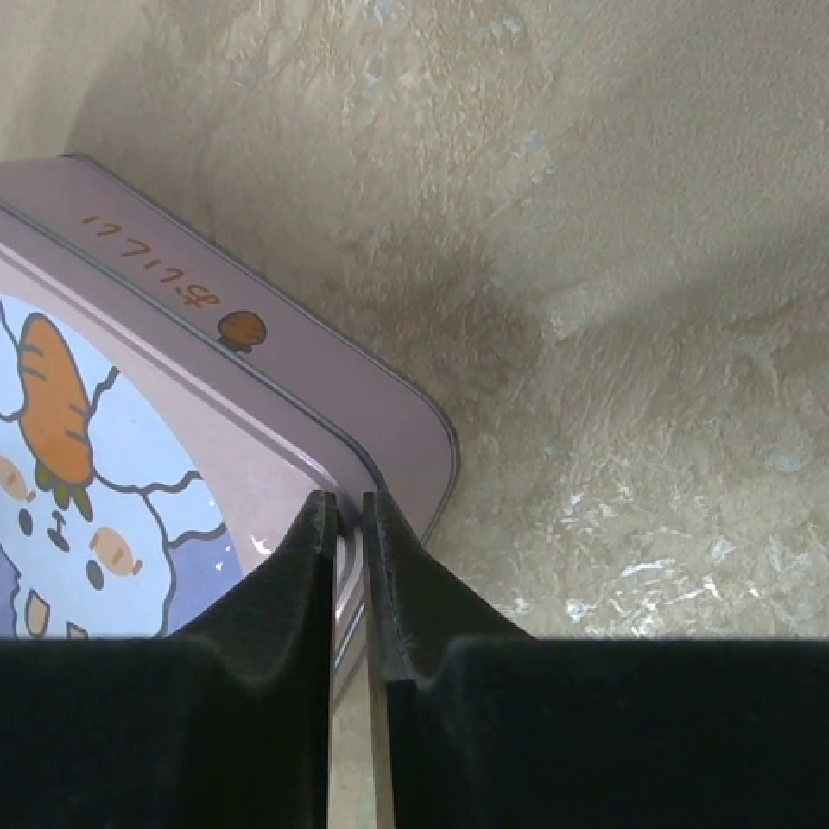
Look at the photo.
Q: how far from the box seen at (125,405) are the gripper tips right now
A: 62 millimeters.
